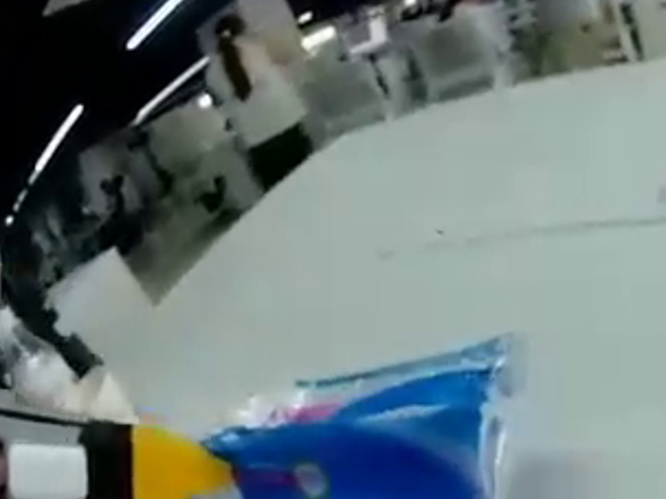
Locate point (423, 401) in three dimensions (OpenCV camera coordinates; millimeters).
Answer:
(29, 50, 146)

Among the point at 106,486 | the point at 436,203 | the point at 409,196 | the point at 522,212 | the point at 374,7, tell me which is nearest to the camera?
the point at 106,486

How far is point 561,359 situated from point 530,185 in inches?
9.38

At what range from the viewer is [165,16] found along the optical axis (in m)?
4.08

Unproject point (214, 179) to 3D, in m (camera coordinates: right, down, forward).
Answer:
(-1.107, -0.650, 4.152)

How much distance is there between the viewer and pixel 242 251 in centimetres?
68.8

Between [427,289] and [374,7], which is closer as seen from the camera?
[427,289]

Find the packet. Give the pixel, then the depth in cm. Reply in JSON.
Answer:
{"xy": [357, 480], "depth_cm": 14.3}

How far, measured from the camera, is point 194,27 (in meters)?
4.13

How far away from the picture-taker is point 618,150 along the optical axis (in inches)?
15.54

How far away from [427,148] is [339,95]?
85.44 inches

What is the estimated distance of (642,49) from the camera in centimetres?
220.4

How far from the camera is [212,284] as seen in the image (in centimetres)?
63.7

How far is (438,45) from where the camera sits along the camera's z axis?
2.54 meters

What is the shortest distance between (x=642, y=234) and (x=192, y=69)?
185.46 inches

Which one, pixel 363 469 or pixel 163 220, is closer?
pixel 363 469

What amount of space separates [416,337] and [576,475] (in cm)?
15.4

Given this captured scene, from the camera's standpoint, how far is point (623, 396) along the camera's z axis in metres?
0.18
